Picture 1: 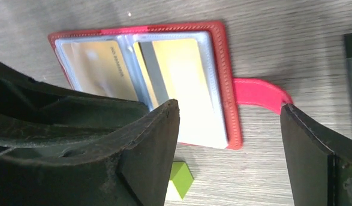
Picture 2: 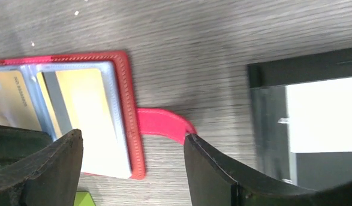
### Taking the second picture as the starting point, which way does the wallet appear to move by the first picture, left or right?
right

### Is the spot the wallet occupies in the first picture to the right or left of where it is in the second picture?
right

